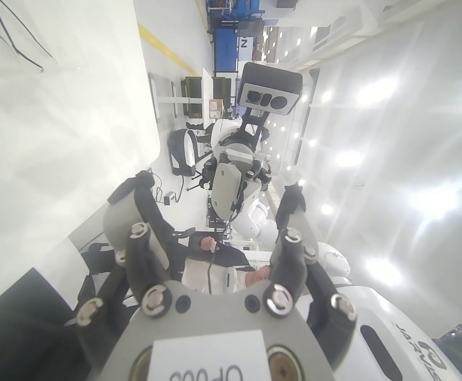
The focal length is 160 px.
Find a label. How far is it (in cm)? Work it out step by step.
Location: (236, 356)
Opposite edges: (151, 355), (266, 355)
Size in pixels = 266 − 151 = 115 px
Real size ≈ 3.3 cm
Depth = focal length × real size ÷ size in pixels = 160 × 3.3 ÷ 115 = 4.6 cm
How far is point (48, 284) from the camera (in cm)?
50.5
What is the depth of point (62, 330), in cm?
48.5
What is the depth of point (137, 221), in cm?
9.3
